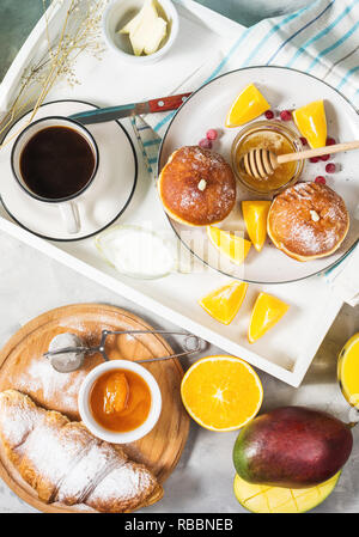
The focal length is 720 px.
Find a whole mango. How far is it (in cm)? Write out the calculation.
Pixel: (292, 447)
Edges: (233, 456), (352, 440)
Apparent span = √((352 − 233)² + (456 − 440)²) = 120 px
Actual span ≈ 11.5 cm
Depth = focal length × actual span / apparent span = 720 × 11.5 / 120 = 69.0 cm
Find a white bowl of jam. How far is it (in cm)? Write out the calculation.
Pixel: (120, 401)
Edges: (102, 364), (138, 439)
Apparent span = √((138 − 102)² + (439 − 364)²) = 83 px
Actual span ≈ 8.1 cm
Depth = focal length × actual span / apparent span = 720 × 8.1 / 83 = 70.3 cm
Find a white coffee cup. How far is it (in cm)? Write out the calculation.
Pixel: (61, 201)
Edges: (41, 119), (73, 232)
Apparent span = √((73 − 41)² + (232 − 119)²) = 117 px
Actual span ≈ 10.5 cm
Depth = focal length × actual span / apparent span = 720 × 10.5 / 117 = 64.6 cm
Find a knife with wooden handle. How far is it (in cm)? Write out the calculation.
Pixel: (131, 109)
Edges: (71, 119), (189, 95)
Apparent span = √((189 − 71)² + (119 − 95)²) = 120 px
Actual span ≈ 11.2 cm
Depth = focal length × actual span / apparent span = 720 × 11.2 / 120 = 67.2 cm
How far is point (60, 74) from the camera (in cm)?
69.1
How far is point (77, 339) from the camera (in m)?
0.721
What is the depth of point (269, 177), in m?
0.678
